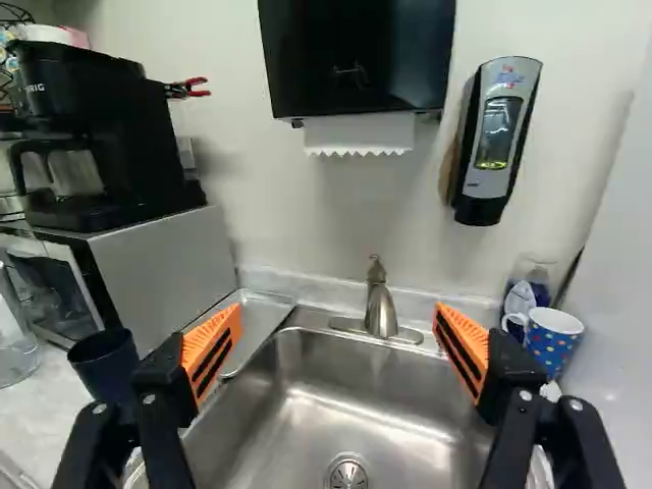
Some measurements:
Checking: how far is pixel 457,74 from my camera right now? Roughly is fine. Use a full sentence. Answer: Pixel 457,74 lies at roughly 19 in from the camera.
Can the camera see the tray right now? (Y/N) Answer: Y
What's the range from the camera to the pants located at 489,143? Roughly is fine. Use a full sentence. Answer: I can't tell, because I don't see any pants.
